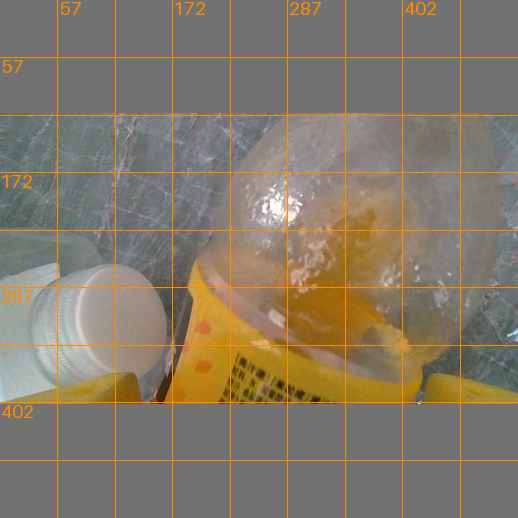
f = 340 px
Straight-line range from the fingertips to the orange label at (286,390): 0.03 m.
